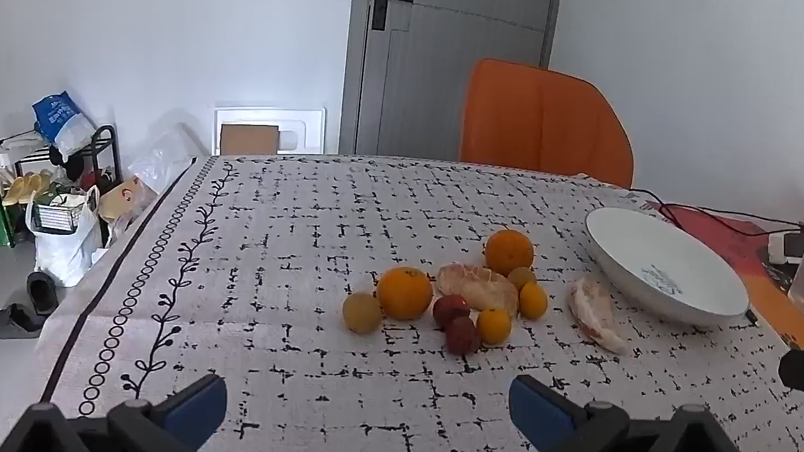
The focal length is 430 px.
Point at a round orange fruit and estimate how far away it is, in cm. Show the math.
Pixel: (404, 288)
Edge pixels: (376, 293), (432, 293)
Size in pixels = 432 - 376 = 56 px
Real size ≈ 3.9 cm
Distance from the camera = focal length · real size / size in pixels = 430 · 3.9 / 56 = 29.9 cm
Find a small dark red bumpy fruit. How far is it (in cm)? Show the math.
Pixel: (462, 338)
Edge pixels: (462, 316), (463, 355)
Size in pixels = √((463 - 462)² + (355 - 316)²) = 39 px
Real size ≈ 2.6 cm
Distance from the camera = focal length · real size / size in pixels = 430 · 2.6 / 39 = 28.7 cm
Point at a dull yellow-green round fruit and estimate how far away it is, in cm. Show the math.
Pixel: (363, 317)
Edge pixels: (362, 293), (362, 334)
Size in pixels = 334 - 293 = 41 px
Real size ≈ 2.7 cm
Distance from the camera = focal length · real size / size in pixels = 430 · 2.7 / 41 = 28.3 cm
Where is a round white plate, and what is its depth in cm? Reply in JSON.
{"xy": [651, 259], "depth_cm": 42.3}
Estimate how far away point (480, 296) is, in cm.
32.3
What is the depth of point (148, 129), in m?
1.626
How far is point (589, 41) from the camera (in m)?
1.347
